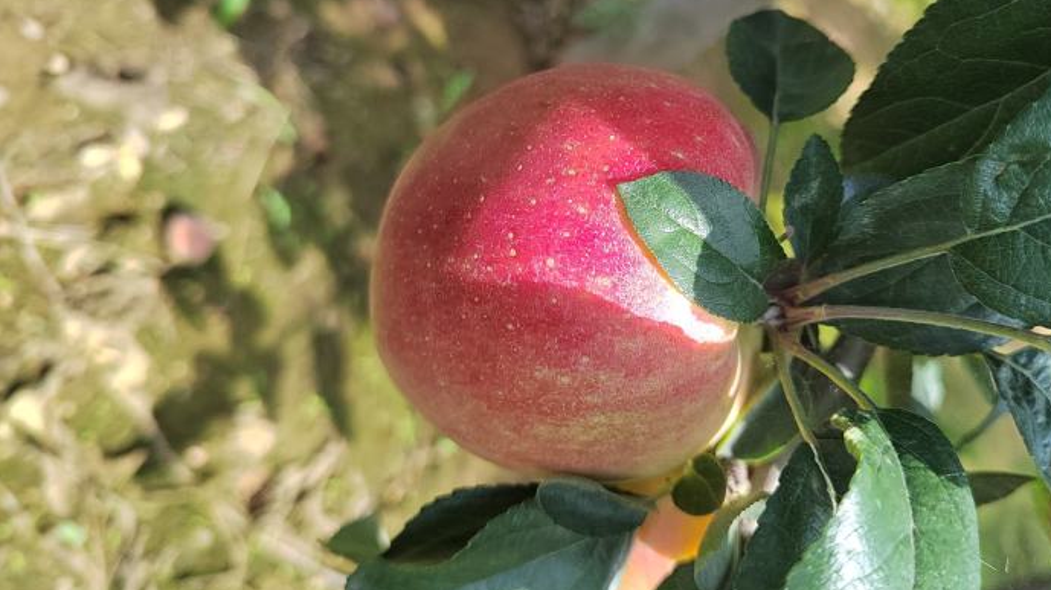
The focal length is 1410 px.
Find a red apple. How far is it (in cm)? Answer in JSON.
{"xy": [557, 278], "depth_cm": 26.5}
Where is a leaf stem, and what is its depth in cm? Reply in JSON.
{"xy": [912, 317], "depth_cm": 25.2}
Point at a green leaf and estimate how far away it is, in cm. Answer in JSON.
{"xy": [487, 580], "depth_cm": 26.9}
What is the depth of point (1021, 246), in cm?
23.1
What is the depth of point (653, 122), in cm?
28.0
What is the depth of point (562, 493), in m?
0.272
